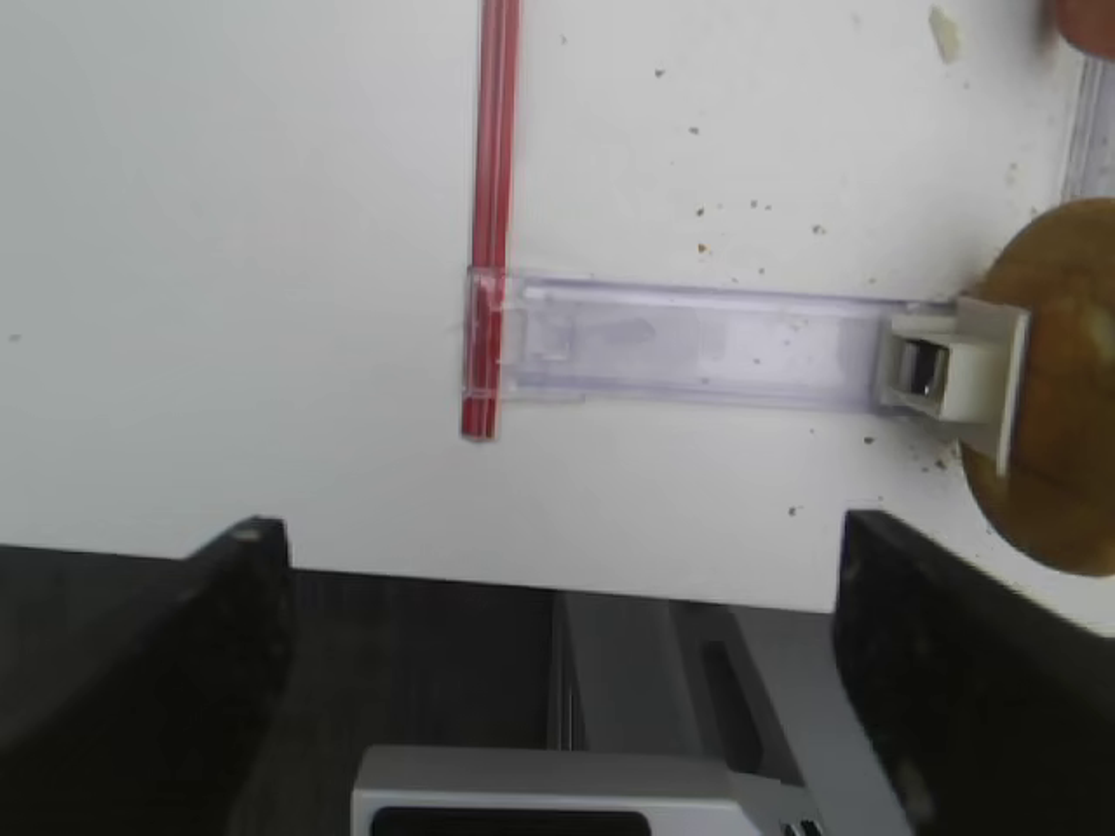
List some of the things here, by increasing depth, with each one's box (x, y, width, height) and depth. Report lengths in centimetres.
- brown round object: [963, 199, 152, 376], 19.7 cm
- white plastic block: [876, 298, 154, 177], 20.9 cm
- red stick: [462, 0, 59, 441], 24.4 cm
- clear plastic strip: [469, 270, 474, 141], 25.6 cm

